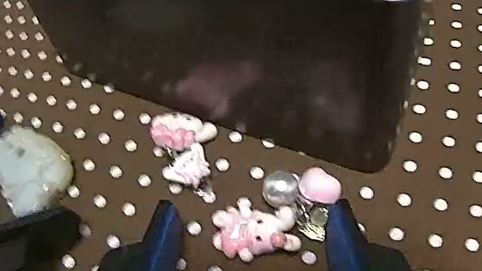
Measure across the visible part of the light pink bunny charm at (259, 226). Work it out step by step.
True size ≈ 2.5 cm
Endpoints: (213, 236), (295, 219)
Apparent size = sqrt((295 - 213)^2 + (236 - 219)^2) = 84 px
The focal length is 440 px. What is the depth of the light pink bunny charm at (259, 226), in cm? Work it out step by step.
Depth = focal length * true size / apparent size = 440 * 2.5 / 84 = 13.1 cm
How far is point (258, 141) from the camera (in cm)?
14.8
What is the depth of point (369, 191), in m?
0.132
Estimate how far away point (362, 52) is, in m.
0.095
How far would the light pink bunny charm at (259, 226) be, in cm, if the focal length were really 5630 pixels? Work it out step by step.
Depth = focal length * true size / apparent size = 5630 * 2.5 / 84 = 167.6 cm
